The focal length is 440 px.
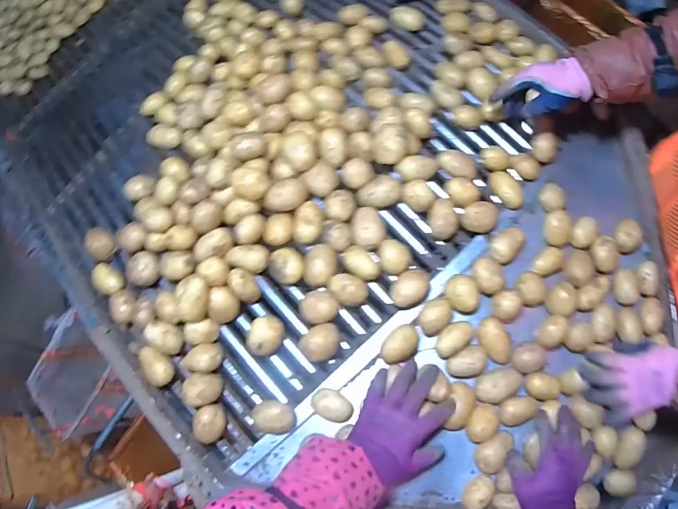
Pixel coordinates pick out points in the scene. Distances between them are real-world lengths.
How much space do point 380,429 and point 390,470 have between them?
0.053m

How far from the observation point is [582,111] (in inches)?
26.80

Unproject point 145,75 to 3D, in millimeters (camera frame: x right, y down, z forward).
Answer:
(-412, -403, 828)

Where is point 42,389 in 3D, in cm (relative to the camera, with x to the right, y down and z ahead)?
(-68.7, 28.8, 80.0)

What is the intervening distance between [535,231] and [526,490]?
397 mm

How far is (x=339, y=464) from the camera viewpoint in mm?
431

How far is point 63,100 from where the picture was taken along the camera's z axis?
81.6 cm

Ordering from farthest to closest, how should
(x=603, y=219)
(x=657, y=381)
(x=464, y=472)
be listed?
(x=603, y=219) > (x=464, y=472) > (x=657, y=381)

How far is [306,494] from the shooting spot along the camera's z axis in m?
0.401

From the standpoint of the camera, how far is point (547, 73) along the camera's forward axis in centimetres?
55.1

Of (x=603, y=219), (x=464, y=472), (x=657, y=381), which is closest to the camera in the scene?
(x=657, y=381)

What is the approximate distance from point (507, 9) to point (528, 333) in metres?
0.617

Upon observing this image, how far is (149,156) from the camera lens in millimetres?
787

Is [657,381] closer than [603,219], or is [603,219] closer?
[657,381]

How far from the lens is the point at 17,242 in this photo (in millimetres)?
1494

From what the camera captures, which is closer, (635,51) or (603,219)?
(635,51)

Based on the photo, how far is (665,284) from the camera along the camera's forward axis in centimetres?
56.7

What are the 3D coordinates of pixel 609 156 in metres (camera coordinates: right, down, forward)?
(0.483, -0.192, 0.663)

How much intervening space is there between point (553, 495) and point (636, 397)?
189mm

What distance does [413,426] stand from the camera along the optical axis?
0.502m

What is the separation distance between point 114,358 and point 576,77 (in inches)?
31.35

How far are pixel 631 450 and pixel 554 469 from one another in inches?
7.02
